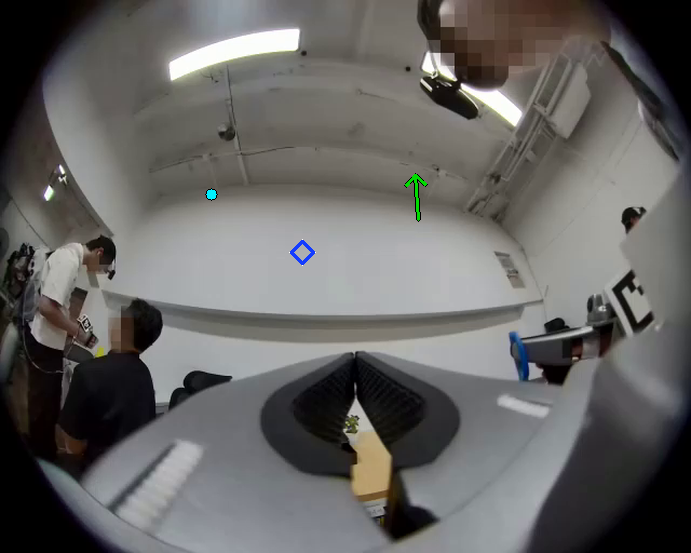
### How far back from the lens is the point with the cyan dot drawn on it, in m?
1.48

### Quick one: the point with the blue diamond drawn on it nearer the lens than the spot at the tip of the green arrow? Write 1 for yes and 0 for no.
1

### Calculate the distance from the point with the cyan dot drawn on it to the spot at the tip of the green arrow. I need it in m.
2.43

